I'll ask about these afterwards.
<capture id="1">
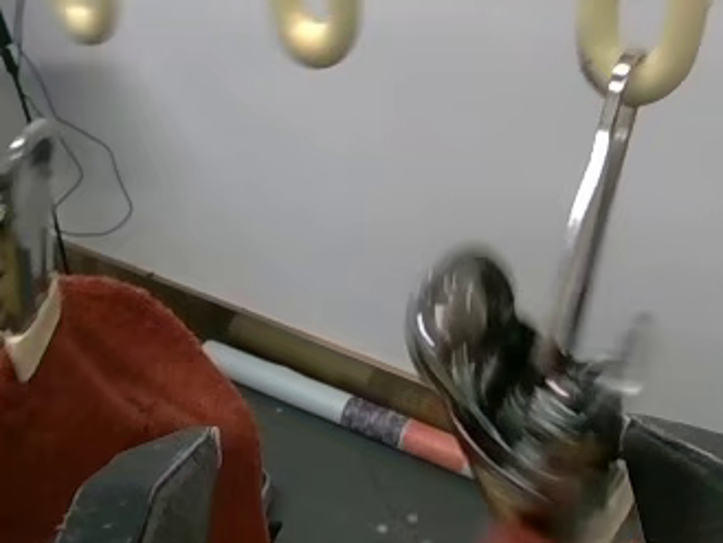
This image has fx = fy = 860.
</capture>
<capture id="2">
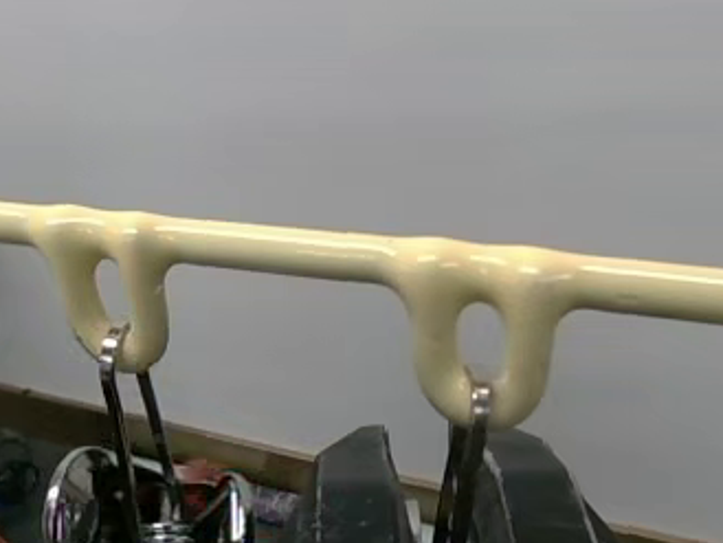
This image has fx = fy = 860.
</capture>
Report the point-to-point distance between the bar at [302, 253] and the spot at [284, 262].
0.1 in
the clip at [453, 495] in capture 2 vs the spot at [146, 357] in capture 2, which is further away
The spot at [146, 357] in capture 2
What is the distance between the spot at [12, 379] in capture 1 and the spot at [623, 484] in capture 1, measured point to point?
5.0 in
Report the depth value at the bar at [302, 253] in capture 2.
3.9 in
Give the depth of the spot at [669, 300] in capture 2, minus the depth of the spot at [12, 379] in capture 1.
-3.6 in
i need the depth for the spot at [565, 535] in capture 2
2.9 in
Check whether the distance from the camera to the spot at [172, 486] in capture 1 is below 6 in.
Yes
